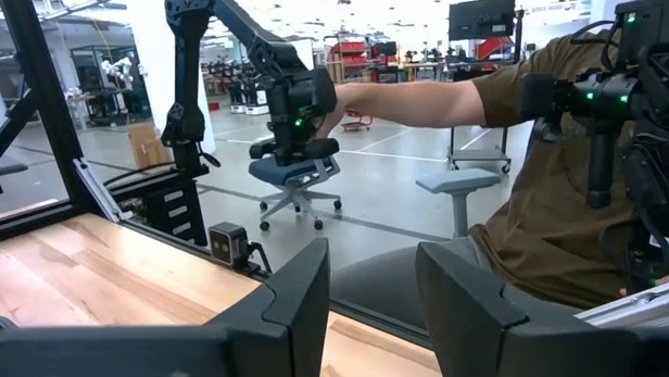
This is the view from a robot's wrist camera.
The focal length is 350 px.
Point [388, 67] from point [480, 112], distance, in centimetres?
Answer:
409.2 centimetres
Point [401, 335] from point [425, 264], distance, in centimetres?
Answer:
25.6 centimetres
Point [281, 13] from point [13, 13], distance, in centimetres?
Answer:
415.3 centimetres
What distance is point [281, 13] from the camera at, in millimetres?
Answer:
4291 millimetres
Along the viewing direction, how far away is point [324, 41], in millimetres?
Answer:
4425 millimetres
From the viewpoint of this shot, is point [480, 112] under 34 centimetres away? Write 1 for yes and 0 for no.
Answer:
0
